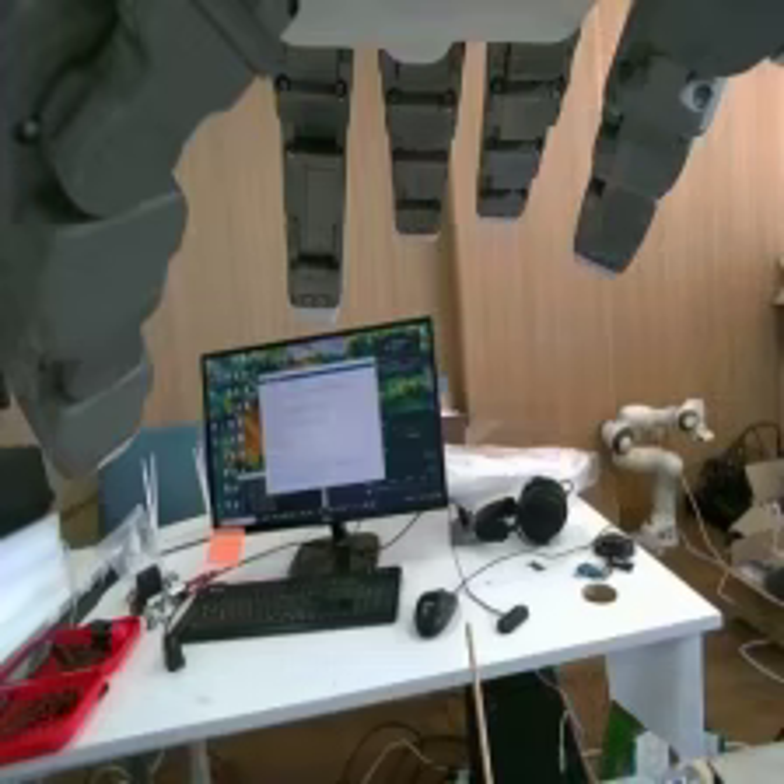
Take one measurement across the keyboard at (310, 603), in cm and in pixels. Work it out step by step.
Real span ≈ 42.1 cm
Edge pixels: (185, 616), (397, 595)
Span in pixels = √((397 - 185)² + (616 - 595)²) = 213 px
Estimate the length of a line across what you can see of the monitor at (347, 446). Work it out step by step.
Real span ≈ 53.3 cm
Edge pixels: (206, 459), (440, 438)
Span in pixels = √((440 - 206)² + (459 - 438)²) = 235 px
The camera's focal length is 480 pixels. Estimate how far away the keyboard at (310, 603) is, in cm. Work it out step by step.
Distance = focal length × real span / span in pixels = 480 × 42.1 / 213 = 94.9 cm
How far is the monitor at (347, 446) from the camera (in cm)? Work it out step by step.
Distance = focal length × real span / span in pixels = 480 × 53.3 / 235 = 108.9 cm
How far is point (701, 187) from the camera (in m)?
2.764
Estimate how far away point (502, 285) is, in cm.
260.5
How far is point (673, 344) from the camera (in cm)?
280.4
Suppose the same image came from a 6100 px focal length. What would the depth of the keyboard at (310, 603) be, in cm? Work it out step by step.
Distance = focal length × real span / span in pixels = 6100 × 42.1 / 213 = 1205.7 cm
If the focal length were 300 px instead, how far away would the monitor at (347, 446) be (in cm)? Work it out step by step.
Distance = focal length × real span / span in pixels = 300 × 53.3 / 235 = 68.0 cm
